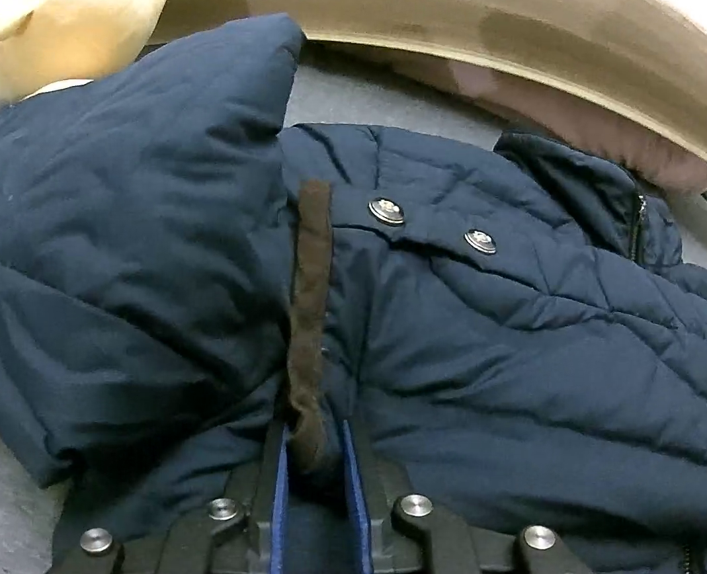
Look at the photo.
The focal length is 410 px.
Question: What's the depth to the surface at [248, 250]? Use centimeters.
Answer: About 10.9cm from the camera.

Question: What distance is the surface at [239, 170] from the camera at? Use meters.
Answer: Somewhere near 0.113m.

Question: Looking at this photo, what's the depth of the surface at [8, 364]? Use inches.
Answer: Somewhere near 2.9in.

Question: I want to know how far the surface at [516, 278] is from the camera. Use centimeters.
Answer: About 14.8cm from the camera.

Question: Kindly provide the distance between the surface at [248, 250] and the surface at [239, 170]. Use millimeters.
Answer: Estimated: 25mm.

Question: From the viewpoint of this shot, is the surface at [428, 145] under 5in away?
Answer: Nope

